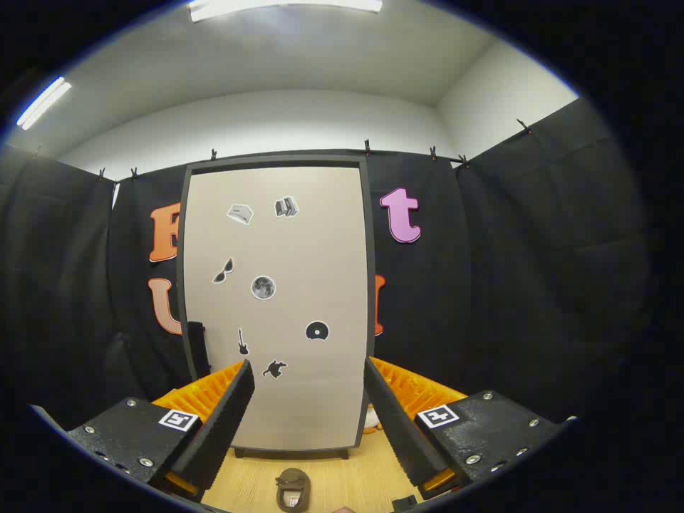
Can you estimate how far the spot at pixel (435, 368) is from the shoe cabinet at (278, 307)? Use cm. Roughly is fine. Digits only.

95

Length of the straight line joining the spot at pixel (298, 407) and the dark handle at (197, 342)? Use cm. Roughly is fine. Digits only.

23

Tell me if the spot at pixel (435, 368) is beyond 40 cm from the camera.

Yes

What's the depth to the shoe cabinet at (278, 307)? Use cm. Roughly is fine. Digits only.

36

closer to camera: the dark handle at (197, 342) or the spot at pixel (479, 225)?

dark handle at (197, 342)

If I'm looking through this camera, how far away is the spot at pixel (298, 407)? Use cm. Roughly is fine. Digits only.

34

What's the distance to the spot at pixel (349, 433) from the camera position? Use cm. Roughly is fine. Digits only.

35

